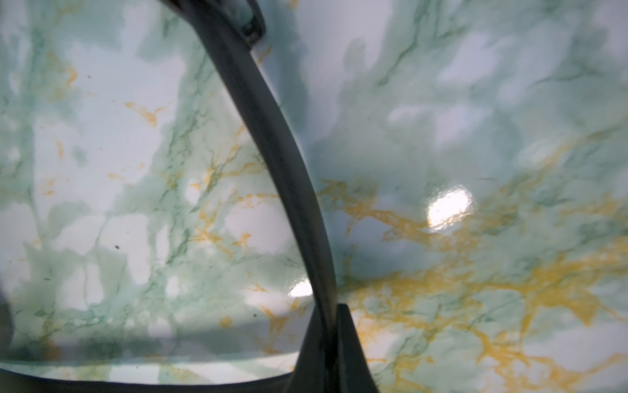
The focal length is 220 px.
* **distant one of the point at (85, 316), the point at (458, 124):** the point at (85, 316)
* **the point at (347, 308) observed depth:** 91 millimeters
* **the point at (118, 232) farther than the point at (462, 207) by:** 35 millimeters
